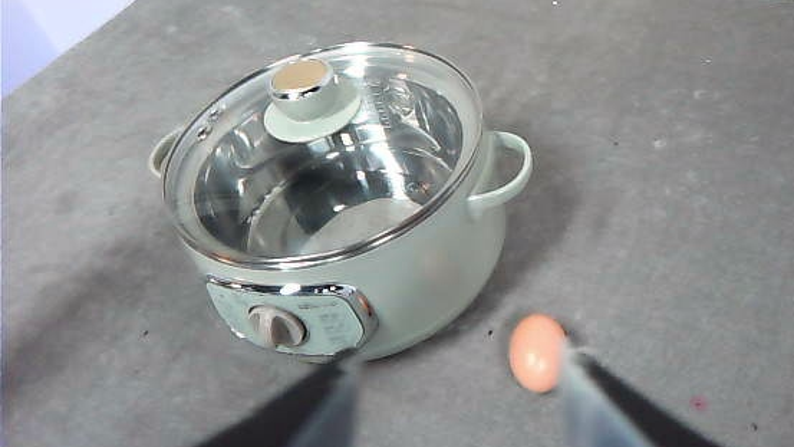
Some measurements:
deeper of the lid at (333, 148) and the egg at (537, 339): The lid
farther from camera (the knob at (279, 328) vs the pot at (333, 203)): The pot
the egg at (537, 339) major axis length: 2 in
